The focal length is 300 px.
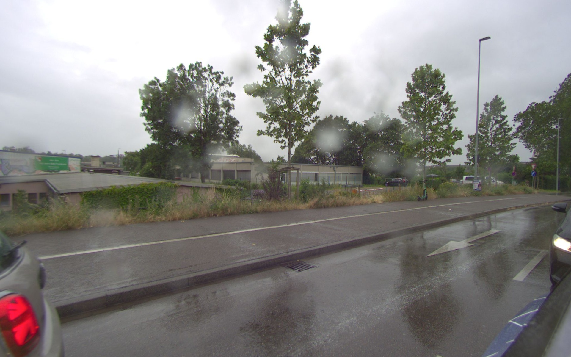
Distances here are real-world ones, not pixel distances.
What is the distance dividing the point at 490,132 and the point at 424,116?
43.9ft

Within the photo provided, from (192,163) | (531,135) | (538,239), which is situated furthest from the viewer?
(531,135)

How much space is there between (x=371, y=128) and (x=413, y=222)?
2249 inches

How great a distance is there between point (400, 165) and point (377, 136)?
769 centimetres

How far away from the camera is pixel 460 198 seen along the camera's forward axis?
18.9 meters

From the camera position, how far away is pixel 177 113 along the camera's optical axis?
31.9 meters

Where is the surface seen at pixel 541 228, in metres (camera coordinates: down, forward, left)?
(1.60, 9.12, -8.01)

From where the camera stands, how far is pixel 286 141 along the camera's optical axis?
13.4m

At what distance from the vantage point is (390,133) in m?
61.5

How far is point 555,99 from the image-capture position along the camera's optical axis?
4650 cm

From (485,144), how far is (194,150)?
29.0 metres

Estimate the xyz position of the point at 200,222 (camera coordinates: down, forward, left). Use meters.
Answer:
(1.22, 7.79, 2.14)

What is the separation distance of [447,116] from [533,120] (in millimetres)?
45393

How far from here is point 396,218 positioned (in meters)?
9.88

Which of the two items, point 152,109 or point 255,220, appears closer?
point 255,220

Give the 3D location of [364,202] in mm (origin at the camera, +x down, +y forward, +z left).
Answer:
(1252, 13896, -3891)

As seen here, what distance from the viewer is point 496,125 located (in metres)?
27.1

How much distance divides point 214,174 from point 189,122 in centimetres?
2511

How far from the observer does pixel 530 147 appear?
53.0m

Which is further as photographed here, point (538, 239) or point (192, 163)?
point (192, 163)

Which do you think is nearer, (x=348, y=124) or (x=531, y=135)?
(x=531, y=135)

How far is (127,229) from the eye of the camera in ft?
22.0

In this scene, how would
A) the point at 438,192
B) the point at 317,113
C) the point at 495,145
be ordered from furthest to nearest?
the point at 495,145
the point at 438,192
the point at 317,113
